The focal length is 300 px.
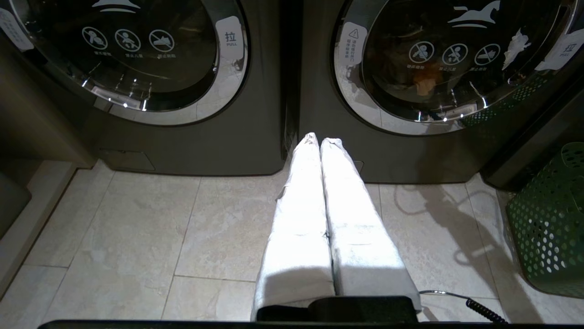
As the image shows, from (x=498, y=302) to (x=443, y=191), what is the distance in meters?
0.38

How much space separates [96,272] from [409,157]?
1049mm

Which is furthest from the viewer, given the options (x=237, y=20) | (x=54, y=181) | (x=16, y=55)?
(x=54, y=181)

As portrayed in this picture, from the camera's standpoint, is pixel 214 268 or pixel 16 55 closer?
pixel 16 55

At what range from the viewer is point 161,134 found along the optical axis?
90.4cm

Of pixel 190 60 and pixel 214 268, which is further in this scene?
pixel 214 268

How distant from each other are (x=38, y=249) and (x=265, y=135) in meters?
0.82

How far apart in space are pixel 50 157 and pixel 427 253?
1.34 metres

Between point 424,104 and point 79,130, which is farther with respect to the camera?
point 79,130

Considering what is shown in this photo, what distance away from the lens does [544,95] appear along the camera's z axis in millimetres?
756

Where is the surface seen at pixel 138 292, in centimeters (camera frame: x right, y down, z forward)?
(-45.9, 37.3, 88.7)

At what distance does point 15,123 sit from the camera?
900mm

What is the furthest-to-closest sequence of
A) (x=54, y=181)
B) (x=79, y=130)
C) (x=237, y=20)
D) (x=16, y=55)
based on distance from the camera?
(x=54, y=181), (x=79, y=130), (x=16, y=55), (x=237, y=20)

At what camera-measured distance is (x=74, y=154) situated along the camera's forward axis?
103.0 centimetres

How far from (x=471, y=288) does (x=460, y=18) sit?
29.96 inches

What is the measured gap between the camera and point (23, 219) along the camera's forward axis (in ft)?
3.16

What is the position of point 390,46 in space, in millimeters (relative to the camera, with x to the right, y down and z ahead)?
(216, -263, 644)

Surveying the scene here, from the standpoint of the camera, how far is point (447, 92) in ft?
2.47

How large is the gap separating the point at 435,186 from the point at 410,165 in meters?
0.19

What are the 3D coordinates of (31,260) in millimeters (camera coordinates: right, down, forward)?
(-823, 293, 939)

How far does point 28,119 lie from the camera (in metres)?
0.88

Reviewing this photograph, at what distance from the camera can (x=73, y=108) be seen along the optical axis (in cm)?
82.9

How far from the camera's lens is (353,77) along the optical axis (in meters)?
0.71
